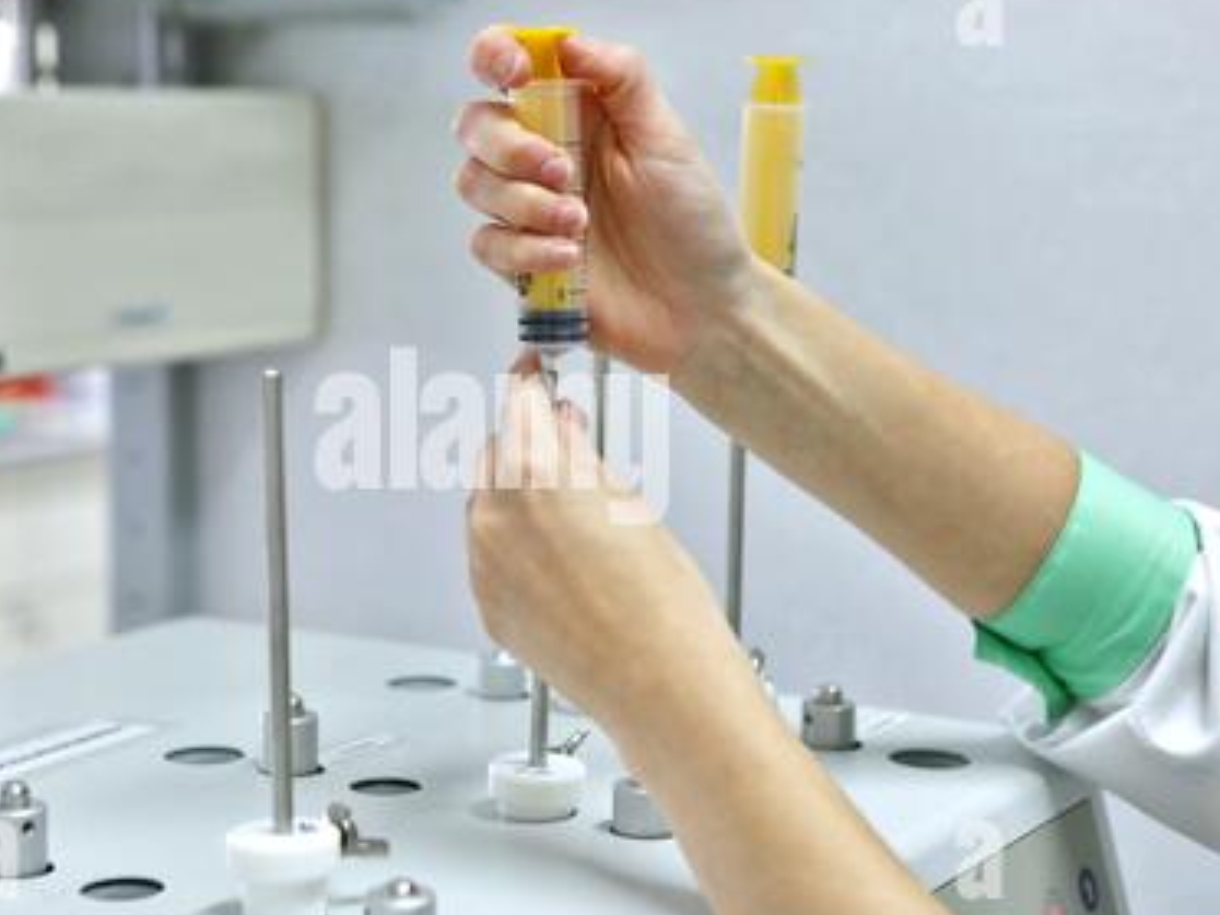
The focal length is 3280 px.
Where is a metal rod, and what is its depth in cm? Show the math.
Pixel: (277, 601)
Opposite edges: (270, 372), (283, 831)
Size in pixels = sqrt((283 - 270)^2 + (831 - 372)^2) = 459 px
True size ≈ 18.0 cm
Depth = focal length * true size / size in pixels = 3280 * 18.0 / 459 = 128.6 cm
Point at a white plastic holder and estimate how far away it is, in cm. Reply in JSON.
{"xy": [283, 874], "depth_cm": 124.9}
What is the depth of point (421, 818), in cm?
139.2
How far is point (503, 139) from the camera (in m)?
1.405
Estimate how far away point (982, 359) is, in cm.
184.4
